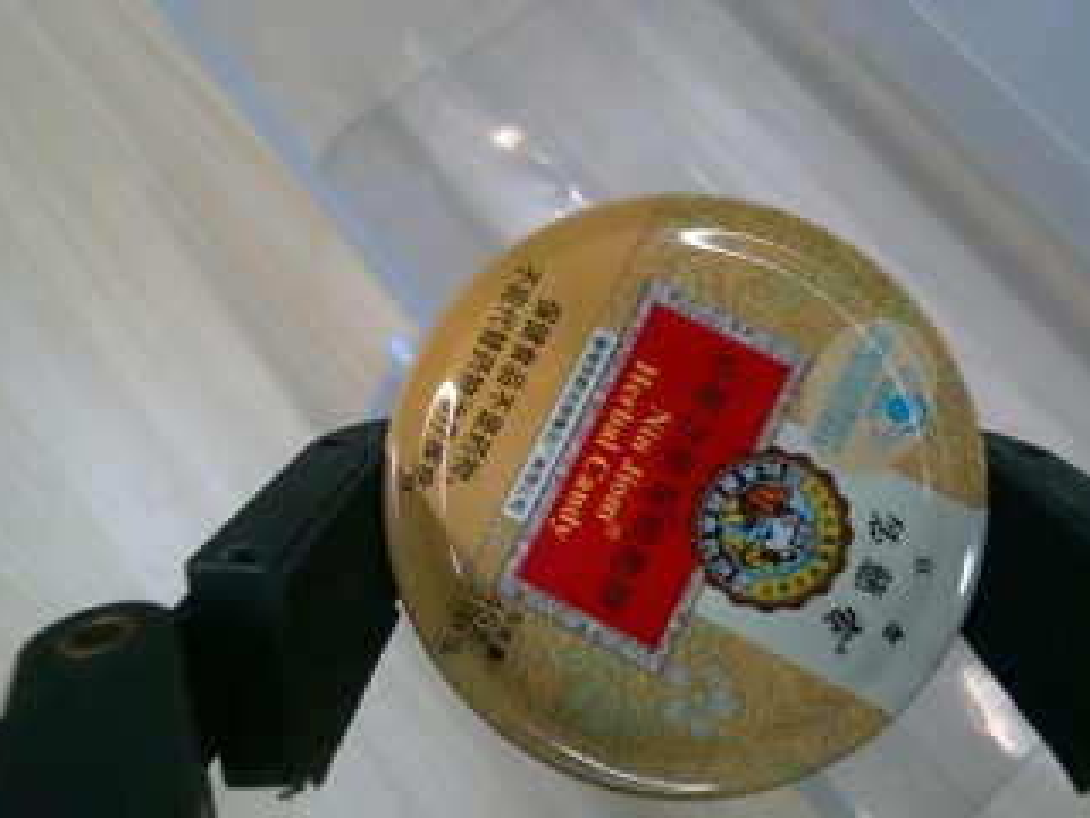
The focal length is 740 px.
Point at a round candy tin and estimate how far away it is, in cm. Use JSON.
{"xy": [689, 468], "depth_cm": 8.2}
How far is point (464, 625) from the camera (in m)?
0.081
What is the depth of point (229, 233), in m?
0.257
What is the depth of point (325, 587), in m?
0.073
